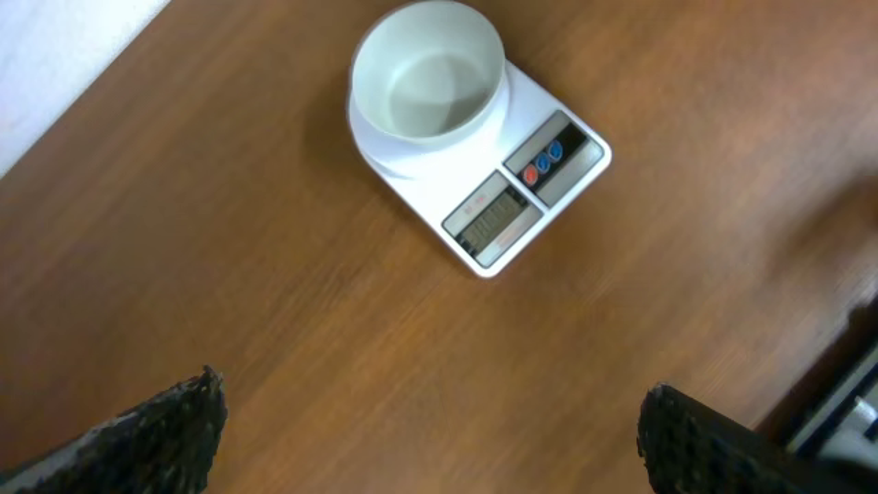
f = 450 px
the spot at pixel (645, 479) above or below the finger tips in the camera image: below
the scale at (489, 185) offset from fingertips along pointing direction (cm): 29.1
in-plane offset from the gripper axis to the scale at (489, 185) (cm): 4.2 to the right and 4.7 down
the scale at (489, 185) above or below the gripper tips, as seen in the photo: above
